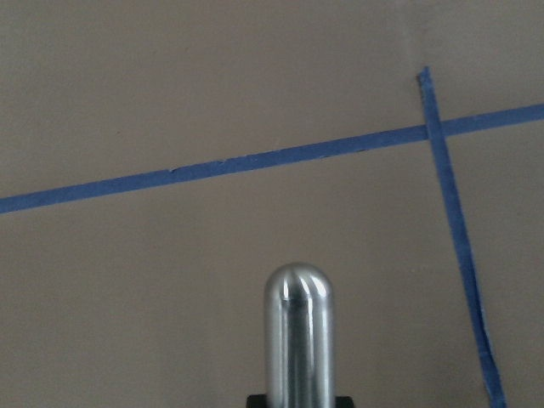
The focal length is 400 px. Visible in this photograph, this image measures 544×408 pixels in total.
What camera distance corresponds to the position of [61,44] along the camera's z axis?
257 millimetres

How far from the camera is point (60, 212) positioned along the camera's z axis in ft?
0.817

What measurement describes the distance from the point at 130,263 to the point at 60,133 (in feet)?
0.312

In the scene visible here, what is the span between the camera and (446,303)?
9.25 inches

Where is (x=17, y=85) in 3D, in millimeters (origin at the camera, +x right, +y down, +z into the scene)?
(-166, -79, 256)

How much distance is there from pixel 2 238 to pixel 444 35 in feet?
1.004

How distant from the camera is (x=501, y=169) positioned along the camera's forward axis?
9.44 inches

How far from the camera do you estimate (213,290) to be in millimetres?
241

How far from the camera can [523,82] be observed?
24.4cm

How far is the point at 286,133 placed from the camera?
247 millimetres

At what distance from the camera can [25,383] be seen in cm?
24.3

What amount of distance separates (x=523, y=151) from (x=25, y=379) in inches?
13.23

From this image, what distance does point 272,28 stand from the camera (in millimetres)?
252

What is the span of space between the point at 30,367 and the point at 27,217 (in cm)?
9.3

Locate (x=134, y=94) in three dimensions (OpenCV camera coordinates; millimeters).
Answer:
(-88, -71, 252)

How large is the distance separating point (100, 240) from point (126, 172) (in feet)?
0.149

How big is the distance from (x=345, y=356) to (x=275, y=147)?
0.133 metres

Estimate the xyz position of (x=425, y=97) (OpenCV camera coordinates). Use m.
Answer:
(0.095, -0.067, 0.245)
